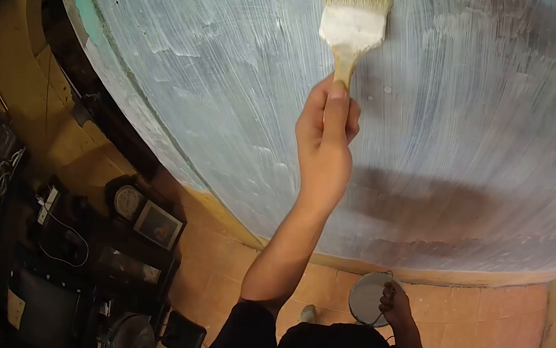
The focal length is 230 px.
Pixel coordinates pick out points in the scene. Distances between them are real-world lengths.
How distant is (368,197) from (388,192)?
0.218ft

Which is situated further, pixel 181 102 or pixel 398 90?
pixel 181 102

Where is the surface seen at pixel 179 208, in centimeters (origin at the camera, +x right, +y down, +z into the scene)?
(-92.3, 32.5, 194.2)

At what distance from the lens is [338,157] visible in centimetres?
19.7

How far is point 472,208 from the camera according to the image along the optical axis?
0.415 m

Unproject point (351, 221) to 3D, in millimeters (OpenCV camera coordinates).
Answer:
(246, 163, 722)

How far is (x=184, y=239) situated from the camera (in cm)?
186.4

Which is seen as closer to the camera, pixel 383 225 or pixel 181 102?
pixel 181 102

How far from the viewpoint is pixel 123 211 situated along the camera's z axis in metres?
1.495

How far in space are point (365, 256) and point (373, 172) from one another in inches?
27.98

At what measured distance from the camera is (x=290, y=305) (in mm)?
1344

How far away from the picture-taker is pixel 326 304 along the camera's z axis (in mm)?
1344

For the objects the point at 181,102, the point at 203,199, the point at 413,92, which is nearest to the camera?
the point at 413,92

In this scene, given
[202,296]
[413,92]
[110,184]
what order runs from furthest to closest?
[202,296] > [110,184] > [413,92]

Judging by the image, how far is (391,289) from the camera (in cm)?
48.4

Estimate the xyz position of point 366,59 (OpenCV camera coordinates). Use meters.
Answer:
(0.116, -0.154, 0.258)

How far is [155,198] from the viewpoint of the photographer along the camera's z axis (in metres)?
1.760

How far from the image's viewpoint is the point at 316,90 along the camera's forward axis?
221 mm

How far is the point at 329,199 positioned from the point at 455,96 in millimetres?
245

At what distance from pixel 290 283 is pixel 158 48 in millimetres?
500

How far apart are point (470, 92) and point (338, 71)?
212 millimetres

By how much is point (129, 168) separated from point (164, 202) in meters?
0.486

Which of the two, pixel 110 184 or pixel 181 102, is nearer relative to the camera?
pixel 181 102
